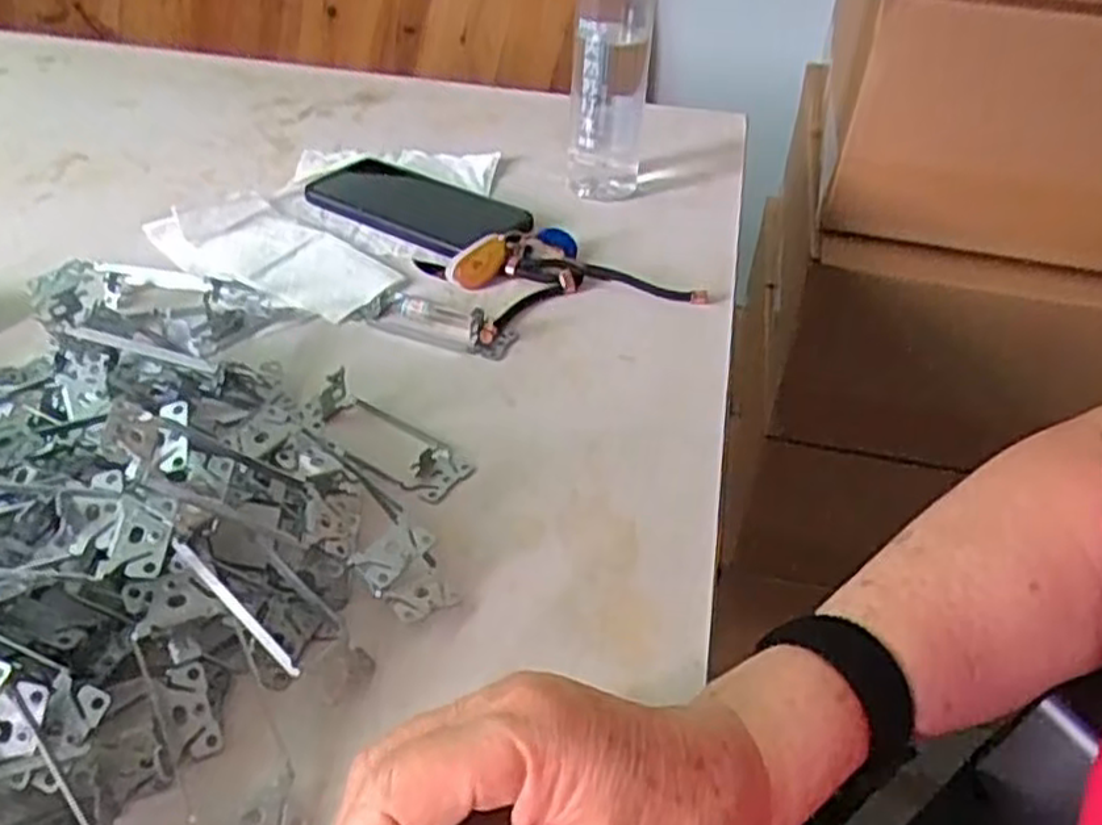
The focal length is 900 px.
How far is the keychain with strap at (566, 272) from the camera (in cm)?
60.0
